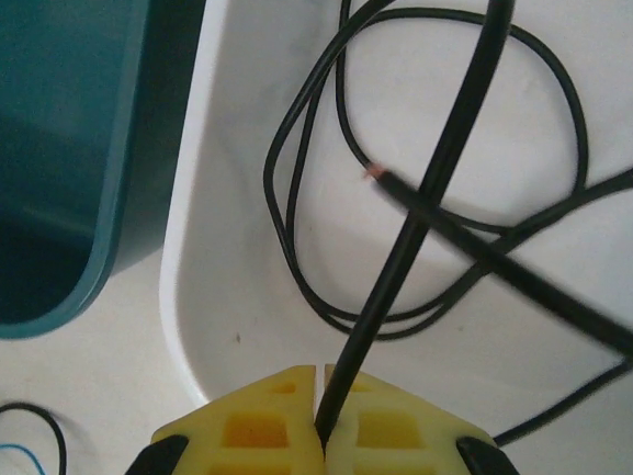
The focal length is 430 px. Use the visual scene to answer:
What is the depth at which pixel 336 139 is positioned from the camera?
0.157 metres

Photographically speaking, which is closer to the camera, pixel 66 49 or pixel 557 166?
pixel 557 166

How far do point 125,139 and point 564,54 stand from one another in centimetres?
13.2

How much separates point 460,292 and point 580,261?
0.041 metres

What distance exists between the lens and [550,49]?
0.436ft

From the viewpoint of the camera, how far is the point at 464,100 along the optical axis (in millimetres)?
55

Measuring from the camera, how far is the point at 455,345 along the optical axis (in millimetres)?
163

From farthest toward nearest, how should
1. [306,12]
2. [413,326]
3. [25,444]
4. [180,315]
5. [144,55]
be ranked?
[25,444], [413,326], [306,12], [180,315], [144,55]

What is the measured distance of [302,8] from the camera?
141 millimetres

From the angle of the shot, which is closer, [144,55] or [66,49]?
[144,55]

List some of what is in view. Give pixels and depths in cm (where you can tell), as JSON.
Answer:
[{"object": "white tray", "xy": [203, 256], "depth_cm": 12.8}, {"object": "black cable", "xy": [439, 179]}]

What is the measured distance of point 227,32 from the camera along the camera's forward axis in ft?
0.346

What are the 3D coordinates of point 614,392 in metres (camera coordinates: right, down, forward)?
(0.107, 0.055, 0.153)

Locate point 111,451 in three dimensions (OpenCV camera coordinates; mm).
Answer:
(-107, 112, 224)

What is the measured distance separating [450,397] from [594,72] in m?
0.125

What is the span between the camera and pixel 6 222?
0.639ft

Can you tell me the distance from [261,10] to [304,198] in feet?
0.221

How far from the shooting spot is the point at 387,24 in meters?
0.144
